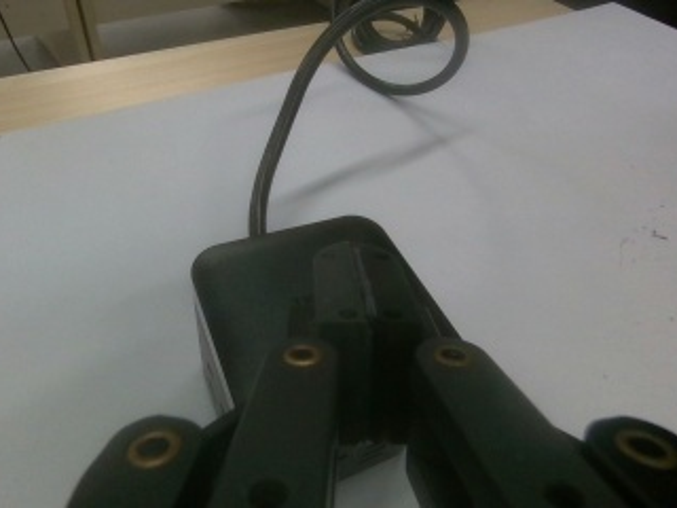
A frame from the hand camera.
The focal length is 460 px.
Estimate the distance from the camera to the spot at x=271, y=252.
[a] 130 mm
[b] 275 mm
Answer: a
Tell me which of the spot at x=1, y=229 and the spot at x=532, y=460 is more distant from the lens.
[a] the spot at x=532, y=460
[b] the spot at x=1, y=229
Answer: b
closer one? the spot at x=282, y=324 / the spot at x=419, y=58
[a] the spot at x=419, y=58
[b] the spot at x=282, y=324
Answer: b
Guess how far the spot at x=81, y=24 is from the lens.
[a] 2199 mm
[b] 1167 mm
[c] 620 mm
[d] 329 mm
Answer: b
